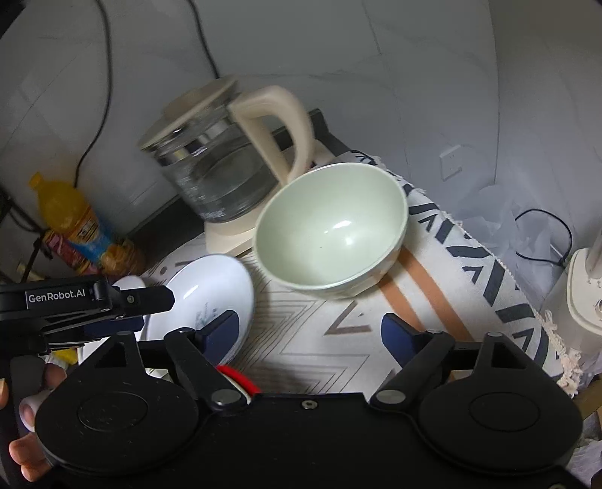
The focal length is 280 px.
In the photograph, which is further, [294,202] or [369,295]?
[294,202]

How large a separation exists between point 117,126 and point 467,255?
52.7 cm

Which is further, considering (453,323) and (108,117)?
(108,117)

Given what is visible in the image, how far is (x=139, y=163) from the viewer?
1.350 feet

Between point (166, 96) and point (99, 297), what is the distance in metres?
0.385

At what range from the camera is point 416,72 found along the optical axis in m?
0.482

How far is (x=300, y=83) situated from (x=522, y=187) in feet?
2.510

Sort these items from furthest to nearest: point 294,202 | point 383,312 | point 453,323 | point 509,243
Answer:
point 509,243 → point 294,202 → point 383,312 → point 453,323

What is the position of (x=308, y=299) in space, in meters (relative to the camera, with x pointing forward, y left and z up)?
(0.297, 0.001, -0.057)

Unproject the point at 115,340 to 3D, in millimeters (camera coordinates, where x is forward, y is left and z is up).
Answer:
(74, 65, -32)

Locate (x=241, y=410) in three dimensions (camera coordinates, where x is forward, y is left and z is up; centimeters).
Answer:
(5.2, 1.4, -3.5)

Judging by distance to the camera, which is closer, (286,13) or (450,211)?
(286,13)

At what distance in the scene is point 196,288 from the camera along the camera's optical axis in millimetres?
353

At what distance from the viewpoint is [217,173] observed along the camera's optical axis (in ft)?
0.968

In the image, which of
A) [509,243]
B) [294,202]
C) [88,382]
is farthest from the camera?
[509,243]

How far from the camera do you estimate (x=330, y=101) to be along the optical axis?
0.474m

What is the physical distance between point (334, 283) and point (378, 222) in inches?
4.54

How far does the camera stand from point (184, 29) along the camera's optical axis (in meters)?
0.296

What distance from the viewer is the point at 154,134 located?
257 millimetres

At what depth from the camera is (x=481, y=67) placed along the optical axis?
0.512 m

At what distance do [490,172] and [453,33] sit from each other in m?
0.522

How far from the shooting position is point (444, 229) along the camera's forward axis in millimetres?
272

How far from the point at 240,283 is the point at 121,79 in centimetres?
37.1
